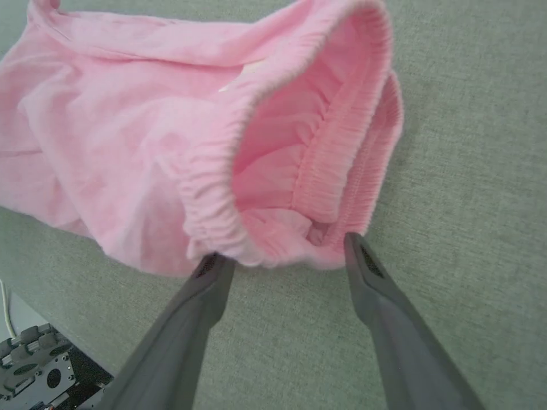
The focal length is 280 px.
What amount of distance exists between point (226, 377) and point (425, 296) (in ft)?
0.346

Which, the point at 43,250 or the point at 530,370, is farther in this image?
the point at 43,250

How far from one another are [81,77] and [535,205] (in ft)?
0.923

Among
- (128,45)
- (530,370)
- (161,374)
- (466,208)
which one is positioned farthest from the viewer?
(128,45)

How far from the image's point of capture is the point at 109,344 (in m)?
0.174

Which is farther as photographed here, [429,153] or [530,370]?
[429,153]

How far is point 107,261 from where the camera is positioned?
0.190m

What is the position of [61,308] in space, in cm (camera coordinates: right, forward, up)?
(-14.8, 19.7, -7.3)

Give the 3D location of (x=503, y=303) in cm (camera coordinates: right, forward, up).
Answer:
(9.6, 10.6, -4.1)

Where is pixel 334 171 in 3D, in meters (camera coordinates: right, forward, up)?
(0.027, 0.122, 0.015)

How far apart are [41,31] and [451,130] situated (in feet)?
1.021

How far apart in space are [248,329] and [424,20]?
0.658 ft

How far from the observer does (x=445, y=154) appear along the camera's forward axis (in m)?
0.134

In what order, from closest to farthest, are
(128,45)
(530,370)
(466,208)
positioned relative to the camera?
(530,370) < (466,208) < (128,45)

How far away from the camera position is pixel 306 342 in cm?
12.8

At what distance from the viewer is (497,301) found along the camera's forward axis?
0.107m

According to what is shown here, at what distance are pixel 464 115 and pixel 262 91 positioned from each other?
0.111 meters

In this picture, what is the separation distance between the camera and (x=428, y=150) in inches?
5.41

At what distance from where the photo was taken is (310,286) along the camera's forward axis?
0.441ft

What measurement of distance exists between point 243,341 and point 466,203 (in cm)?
12.7

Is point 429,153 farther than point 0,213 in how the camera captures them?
No

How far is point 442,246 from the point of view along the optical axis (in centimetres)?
12.1

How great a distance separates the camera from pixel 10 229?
0.783 ft
